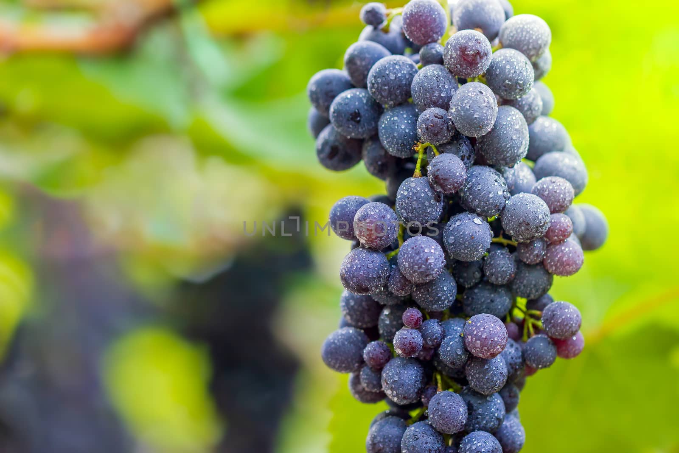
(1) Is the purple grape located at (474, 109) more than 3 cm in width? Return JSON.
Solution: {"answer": false}
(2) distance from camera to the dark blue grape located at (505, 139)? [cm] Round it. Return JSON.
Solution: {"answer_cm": 22}
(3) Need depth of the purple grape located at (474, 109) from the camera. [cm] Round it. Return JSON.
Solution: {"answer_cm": 21}
